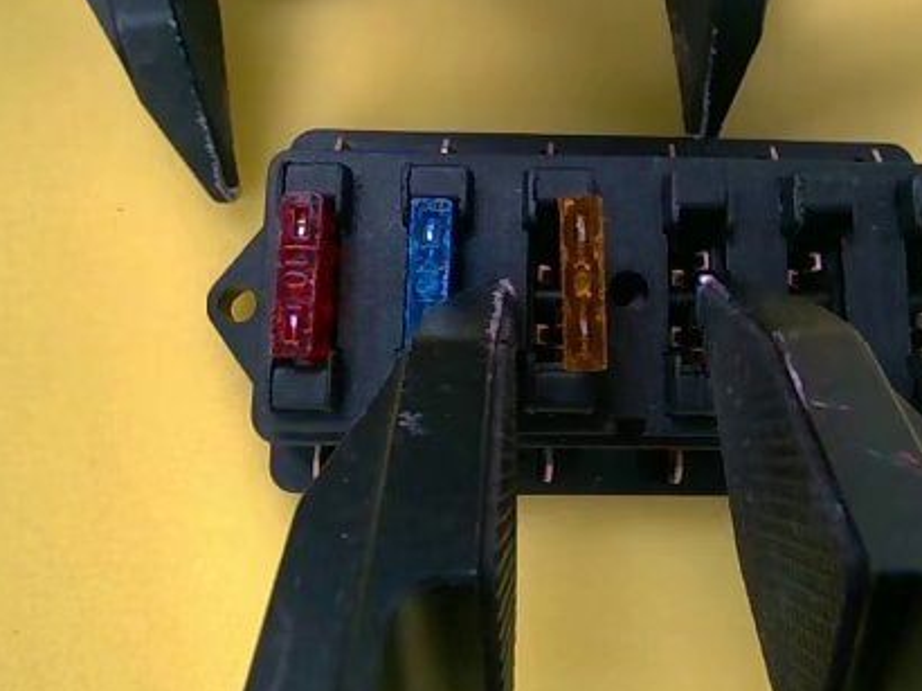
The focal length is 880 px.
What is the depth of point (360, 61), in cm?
14.0
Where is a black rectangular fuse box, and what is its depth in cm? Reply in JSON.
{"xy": [857, 228], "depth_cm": 11.7}
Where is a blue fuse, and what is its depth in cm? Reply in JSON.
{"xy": [432, 212], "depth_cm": 11.3}
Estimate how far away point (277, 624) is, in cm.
5.6
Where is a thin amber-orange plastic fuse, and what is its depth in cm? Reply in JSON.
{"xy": [583, 223], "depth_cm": 11.0}
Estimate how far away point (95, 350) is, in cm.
12.7
